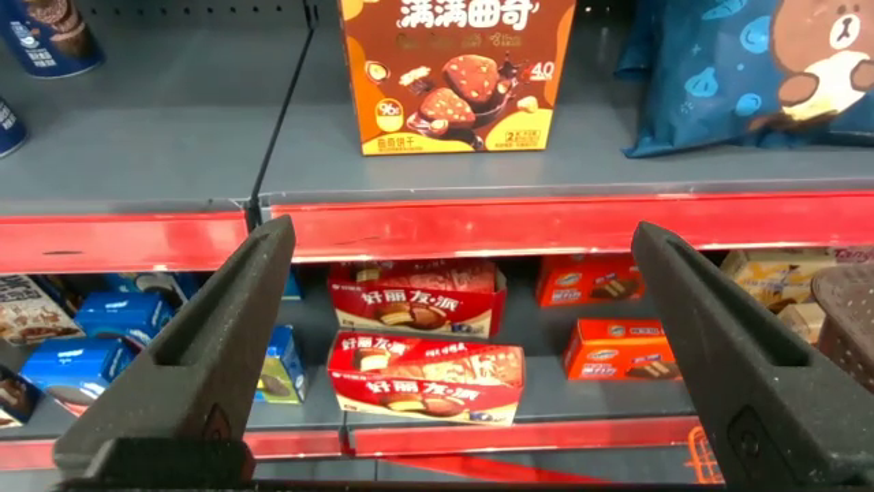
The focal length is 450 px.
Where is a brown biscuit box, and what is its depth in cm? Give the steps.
Location: (456, 60)
Endpoints: (351, 77), (559, 77)
Size in pixels = 559 - 351 = 208 px
True size ≈ 13.3 cm
Depth = focal length · true size / size in pixels = 450 · 13.3 / 208 = 28.8 cm
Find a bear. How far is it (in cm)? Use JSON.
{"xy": [821, 28], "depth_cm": 26.7}
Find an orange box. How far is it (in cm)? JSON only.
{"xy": [617, 349], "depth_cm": 60.1}
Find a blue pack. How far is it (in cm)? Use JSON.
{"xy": [116, 315], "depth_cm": 57.5}
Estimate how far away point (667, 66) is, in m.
0.311
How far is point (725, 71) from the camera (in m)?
0.286
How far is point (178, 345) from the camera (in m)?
0.079
